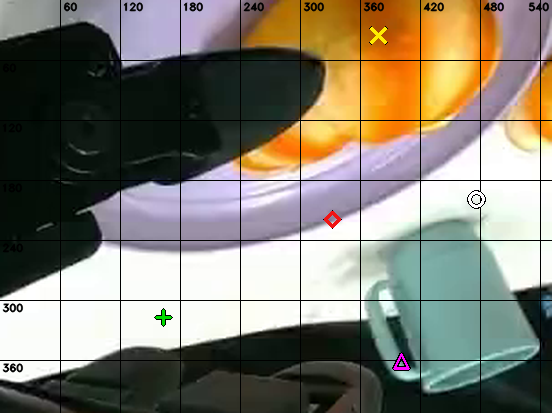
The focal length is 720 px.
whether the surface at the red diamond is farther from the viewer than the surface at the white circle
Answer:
No
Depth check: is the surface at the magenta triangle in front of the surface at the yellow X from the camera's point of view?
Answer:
No
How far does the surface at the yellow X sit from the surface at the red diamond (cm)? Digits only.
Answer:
14.4
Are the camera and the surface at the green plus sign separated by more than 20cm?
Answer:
Yes
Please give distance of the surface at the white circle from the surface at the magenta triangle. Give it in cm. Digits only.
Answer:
11.1
